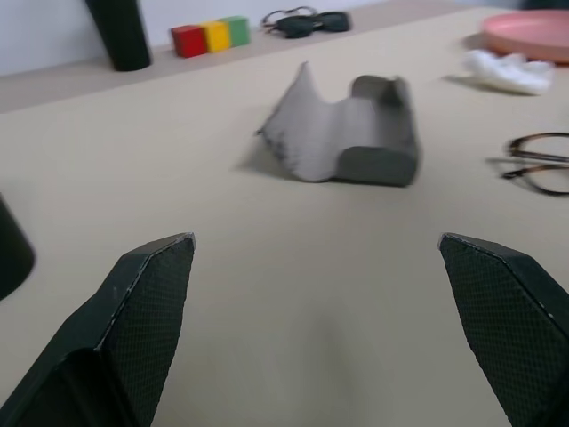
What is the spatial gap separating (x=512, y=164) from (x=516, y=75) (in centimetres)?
17.3

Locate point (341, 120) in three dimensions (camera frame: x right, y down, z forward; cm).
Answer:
(5.8, -9.6, 35.9)

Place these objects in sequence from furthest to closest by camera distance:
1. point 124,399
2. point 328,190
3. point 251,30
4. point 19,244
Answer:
point 251,30 → point 328,190 → point 19,244 → point 124,399

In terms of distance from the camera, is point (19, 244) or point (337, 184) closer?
point (19, 244)

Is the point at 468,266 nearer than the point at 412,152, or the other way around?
the point at 468,266

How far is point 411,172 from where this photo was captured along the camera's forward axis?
0.244 metres

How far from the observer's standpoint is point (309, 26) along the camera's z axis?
673mm

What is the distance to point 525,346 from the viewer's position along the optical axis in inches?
2.57

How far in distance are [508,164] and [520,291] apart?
0.254m

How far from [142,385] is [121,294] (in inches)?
0.72

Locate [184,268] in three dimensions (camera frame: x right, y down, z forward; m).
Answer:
(-0.027, 0.014, 0.095)

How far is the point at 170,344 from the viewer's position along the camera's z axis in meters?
0.080

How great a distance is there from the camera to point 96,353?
0.181 ft

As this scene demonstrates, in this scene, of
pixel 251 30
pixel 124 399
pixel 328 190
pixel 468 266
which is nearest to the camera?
pixel 124 399

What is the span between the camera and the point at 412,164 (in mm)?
239

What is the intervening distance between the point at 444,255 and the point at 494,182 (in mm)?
195

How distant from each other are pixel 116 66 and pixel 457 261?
60.4cm

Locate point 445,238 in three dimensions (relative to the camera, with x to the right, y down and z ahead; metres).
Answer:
(0.047, 0.007, 0.101)

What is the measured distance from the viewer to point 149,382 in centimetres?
6.9

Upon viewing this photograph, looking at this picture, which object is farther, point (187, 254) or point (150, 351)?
point (187, 254)

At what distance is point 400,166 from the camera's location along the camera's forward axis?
0.242 meters

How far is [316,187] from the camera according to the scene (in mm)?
264
